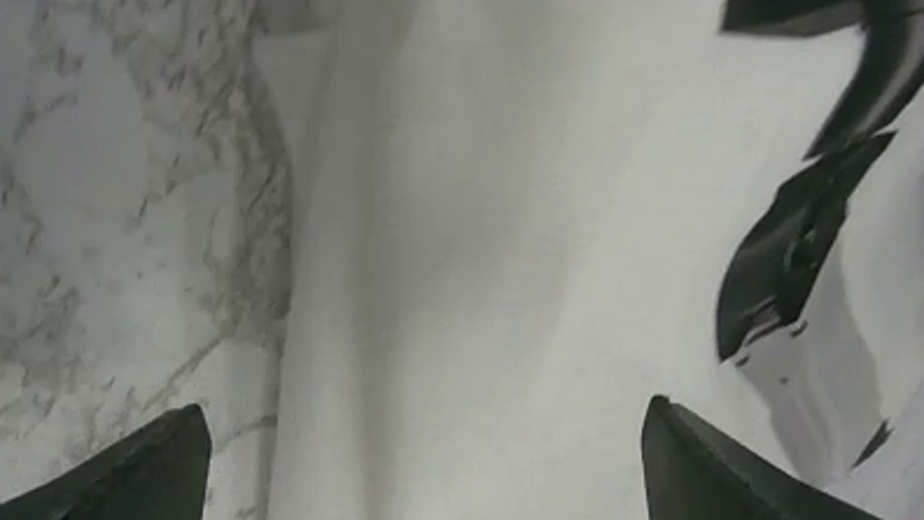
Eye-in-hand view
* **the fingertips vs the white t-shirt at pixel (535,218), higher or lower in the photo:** lower
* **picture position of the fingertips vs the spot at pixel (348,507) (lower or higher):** higher
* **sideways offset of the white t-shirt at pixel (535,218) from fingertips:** right by 2.1 cm
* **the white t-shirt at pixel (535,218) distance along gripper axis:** 3.8 cm
